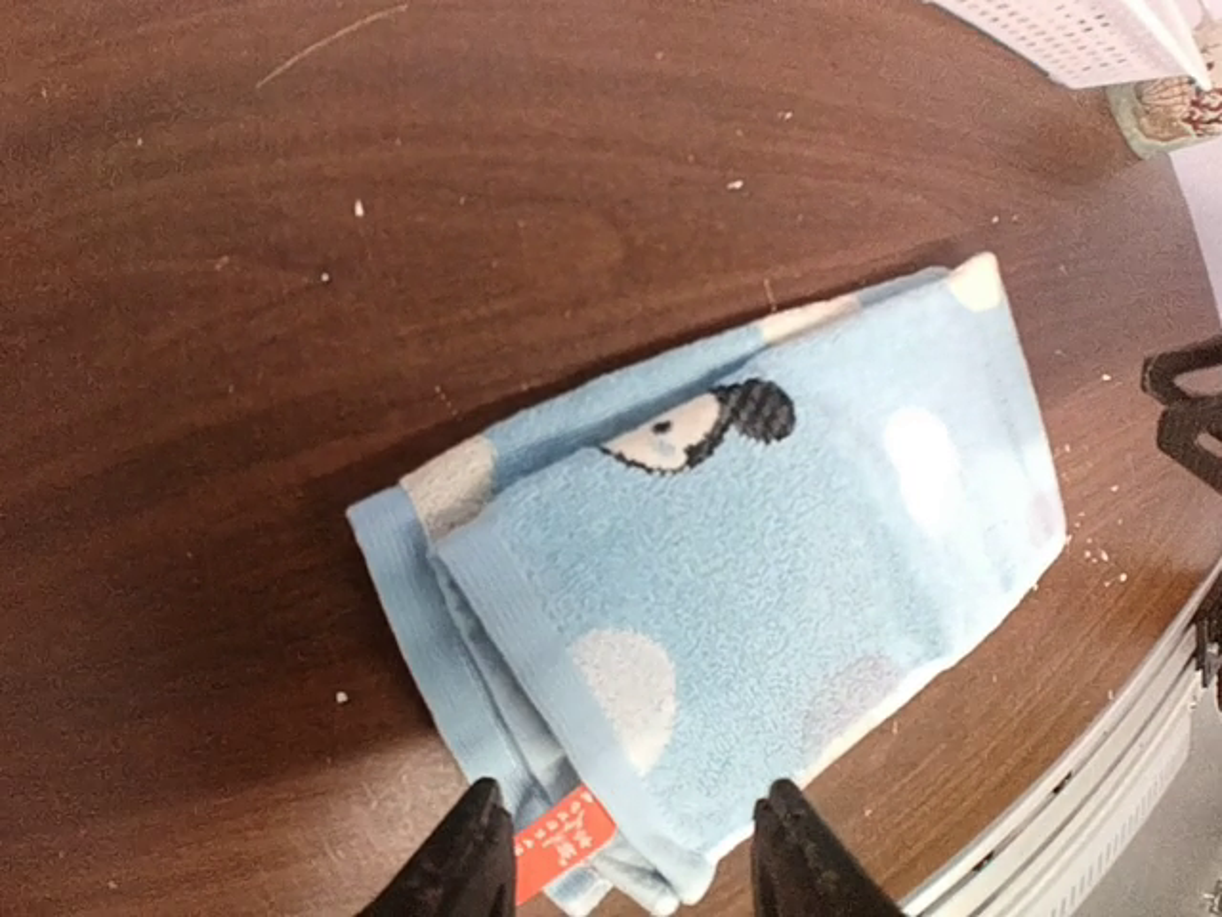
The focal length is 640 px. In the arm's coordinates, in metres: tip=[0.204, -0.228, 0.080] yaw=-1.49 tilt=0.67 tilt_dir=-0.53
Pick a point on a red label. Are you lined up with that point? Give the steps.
Red label: at (579, 826)
Spot straight below the gripper: (546, 732)
Offset right in the picture ≈ 0.009 m
Offset up in the picture ≈ -0.027 m
Picture right, in the arm's axes = (cos(yaw), sin(yaw)) = (cos(-1.49), sin(-1.49)) = (0.081, -0.997)
Picture up, in the arm's axes = (-sin(yaw), cos(yaw)) = (0.997, 0.081)
Move = offset right × picture right + offset up × picture up = 0.009 × (0.081, -0.997) + (-0.027) × (0.997, 0.081) = (-0.026, -0.011) m
Goal = tip + move = (0.204, -0.228) + (-0.026, -0.011) = (0.178, -0.239) m
Length of the move = √((-0.026)² + (-0.011)²) = 0.028 m
Lined up (within 0.02 m)? 0.028 ≥ 0.02, so no
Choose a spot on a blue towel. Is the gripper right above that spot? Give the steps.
Blue towel: at (669, 587)
Spot straight below the gripper: (546, 732)
Offset right in the picture ≈ 0.033 m
Offset up in the picture ≈ 0.032 m
Picture right, in the arm's axes = (cos(yaw), sin(yaw)) = (cos(-1.49), sin(-1.49)) = (0.081, -0.997)
Picture up, in the arm's axes = (-sin(yaw), cos(yaw)) = (0.997, 0.081)
Move = offset right × picture right + offset up × picture up = 0.033 × (0.081, -0.997) + 0.032 × (0.997, 0.081) = (0.035, -0.030) m
Goal = tip + move = (0.204, -0.228) + (0.035, -0.030) = (0.239, -0.258) m
Length of the move = √(0.035² + (-0.030)²) = 0.046 m
Lined up (within 0.02 m)? 0.046 ≥ 0.02, so no
